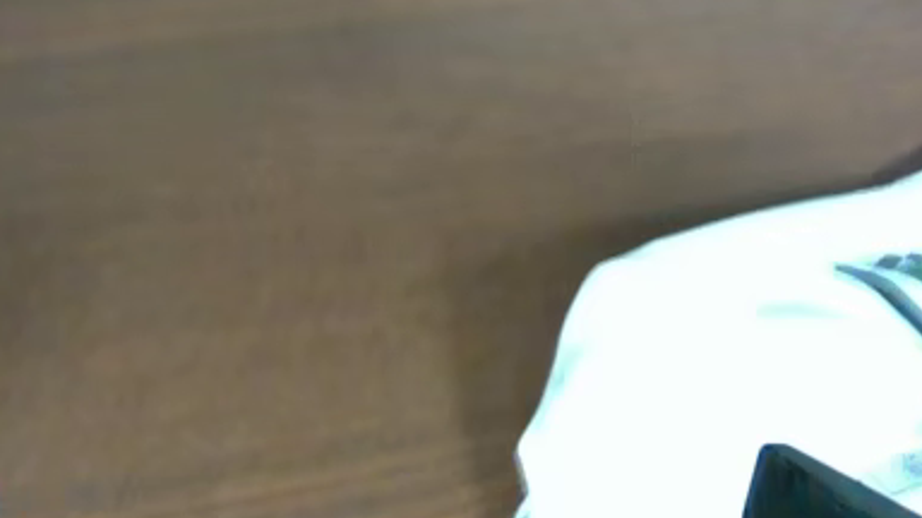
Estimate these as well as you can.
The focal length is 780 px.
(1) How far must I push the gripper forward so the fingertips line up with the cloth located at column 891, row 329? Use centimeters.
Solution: Around 16 centimeters to go.
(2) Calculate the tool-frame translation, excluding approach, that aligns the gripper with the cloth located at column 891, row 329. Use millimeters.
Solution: The gripper should go 188 millimeters to the right and 89 millimeters down.
